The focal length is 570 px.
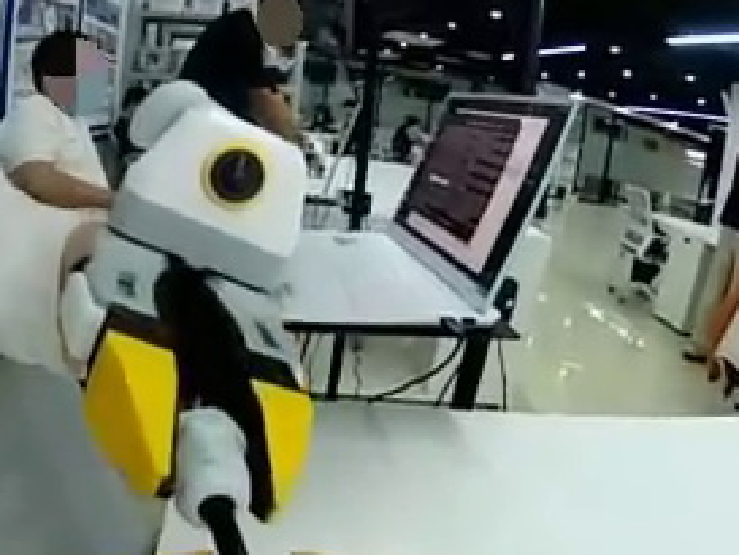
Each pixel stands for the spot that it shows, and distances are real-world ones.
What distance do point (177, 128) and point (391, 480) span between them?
428 millimetres

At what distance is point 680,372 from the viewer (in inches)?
114.04

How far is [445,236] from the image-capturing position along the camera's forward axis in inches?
28.15

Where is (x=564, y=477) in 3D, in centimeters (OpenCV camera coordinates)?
(22.5, 21.7, 58.7)

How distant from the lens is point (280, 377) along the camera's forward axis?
0.606 feet

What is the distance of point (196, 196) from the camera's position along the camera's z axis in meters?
0.218

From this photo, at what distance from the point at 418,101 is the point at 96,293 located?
4.443m

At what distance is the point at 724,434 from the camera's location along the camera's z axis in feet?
2.418

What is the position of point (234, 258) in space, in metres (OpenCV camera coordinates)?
(-0.055, -0.008, 0.230)

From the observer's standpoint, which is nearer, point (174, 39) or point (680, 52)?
point (174, 39)

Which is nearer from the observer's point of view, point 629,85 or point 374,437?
point 374,437

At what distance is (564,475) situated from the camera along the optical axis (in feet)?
1.940

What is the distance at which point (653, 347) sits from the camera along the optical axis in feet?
10.492

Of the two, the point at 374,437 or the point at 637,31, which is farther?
the point at 637,31

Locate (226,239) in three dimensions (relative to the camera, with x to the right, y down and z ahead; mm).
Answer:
(-58, -16, 226)

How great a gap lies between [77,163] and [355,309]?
128.5 cm

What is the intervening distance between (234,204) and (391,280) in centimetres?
45.8

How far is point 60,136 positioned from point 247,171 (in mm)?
1507

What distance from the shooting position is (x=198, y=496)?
12.7 centimetres

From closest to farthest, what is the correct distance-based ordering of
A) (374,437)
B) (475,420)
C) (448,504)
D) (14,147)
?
(448,504) → (374,437) → (475,420) → (14,147)

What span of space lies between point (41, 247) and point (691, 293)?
388.5 cm

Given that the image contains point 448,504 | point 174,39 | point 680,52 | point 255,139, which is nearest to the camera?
point 255,139

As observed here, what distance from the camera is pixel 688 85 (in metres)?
4.667
